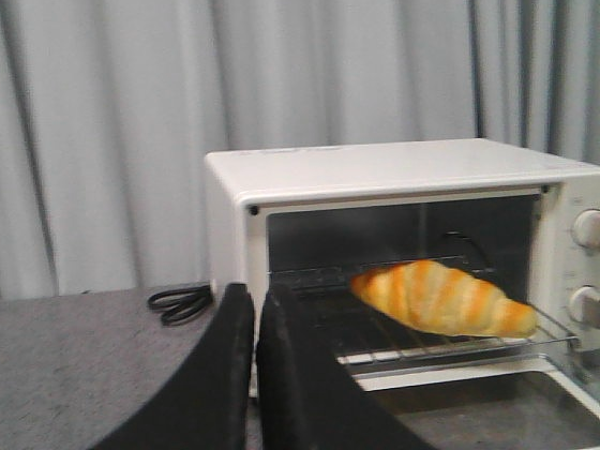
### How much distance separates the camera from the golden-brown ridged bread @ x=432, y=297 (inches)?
Looks like 17.5 in.

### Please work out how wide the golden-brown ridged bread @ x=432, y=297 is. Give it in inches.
I'd put it at 2.3 in.

